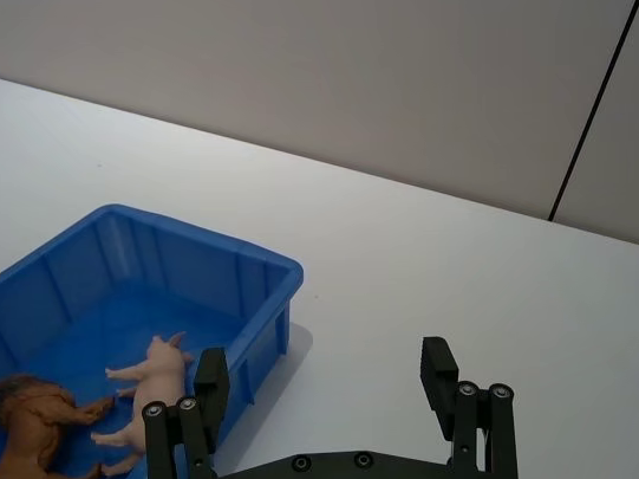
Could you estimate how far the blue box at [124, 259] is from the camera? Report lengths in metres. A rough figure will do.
Approx. 0.38 m

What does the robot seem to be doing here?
It seems to be picking up toy animals from a container or putting them into it, though its gripper is open and empty right now.

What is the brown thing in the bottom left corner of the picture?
It looks like a brown toy animal, only partly in view.

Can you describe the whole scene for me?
A black two-fingered gripper is open above a white surface. On the left is a blue plastic bin holding a pink toy pig and a brown toy animal. Behind the surface is a plain pale wall or panel with a dark line running down it on the right.

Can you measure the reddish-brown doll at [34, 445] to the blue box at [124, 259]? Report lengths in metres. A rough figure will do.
Approx. 0.17 m

